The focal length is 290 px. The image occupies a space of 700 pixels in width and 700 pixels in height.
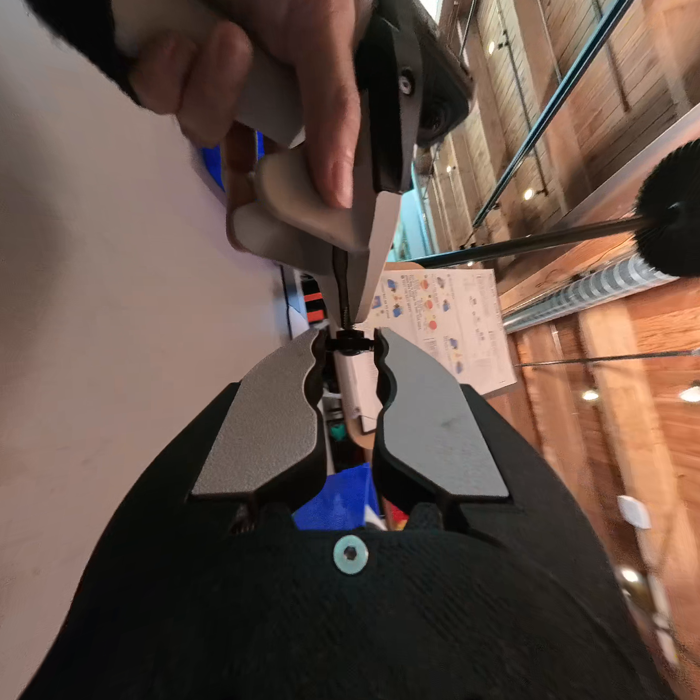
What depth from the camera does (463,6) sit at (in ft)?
14.830

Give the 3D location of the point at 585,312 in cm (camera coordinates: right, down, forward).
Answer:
(245.5, -38.9, 305.8)

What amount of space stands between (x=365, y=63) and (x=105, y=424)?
0.207 m

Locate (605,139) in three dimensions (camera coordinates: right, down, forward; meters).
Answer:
(2.509, -2.068, 2.885)

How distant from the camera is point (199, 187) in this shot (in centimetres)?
31.0

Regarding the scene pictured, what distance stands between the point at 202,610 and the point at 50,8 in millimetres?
160

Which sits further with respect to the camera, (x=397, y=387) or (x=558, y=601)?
(x=397, y=387)

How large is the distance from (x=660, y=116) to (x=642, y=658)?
12.748 ft

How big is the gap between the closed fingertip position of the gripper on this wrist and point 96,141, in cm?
20.7

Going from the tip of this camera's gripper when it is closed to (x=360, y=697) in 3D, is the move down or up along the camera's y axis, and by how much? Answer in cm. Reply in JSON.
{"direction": "down", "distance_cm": 5.1}

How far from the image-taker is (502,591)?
0.046 metres

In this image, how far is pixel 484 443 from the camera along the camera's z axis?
2.94 inches

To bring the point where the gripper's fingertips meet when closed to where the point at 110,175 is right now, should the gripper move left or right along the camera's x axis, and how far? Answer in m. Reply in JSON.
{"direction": "left", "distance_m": 0.157}

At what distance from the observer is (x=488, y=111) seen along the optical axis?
4.584 metres

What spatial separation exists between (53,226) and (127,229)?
0.054 metres

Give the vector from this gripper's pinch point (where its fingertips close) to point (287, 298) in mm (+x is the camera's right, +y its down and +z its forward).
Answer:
(-125, -95, 441)

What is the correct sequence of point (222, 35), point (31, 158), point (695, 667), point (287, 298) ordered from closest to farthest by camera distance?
point (222, 35) < point (31, 158) < point (287, 298) < point (695, 667)

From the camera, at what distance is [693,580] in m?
2.755

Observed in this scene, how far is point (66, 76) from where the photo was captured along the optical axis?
0.173m

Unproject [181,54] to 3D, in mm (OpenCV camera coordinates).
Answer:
(-56, -97, 97)

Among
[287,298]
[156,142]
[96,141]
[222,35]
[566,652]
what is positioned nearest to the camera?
[566,652]

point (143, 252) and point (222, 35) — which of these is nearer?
point (222, 35)

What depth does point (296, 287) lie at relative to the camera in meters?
0.697

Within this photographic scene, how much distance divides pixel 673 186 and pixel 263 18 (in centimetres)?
138.9

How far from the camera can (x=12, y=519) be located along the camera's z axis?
11.2 centimetres

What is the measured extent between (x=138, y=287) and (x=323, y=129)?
0.554 feet

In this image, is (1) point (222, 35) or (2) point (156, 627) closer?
(2) point (156, 627)
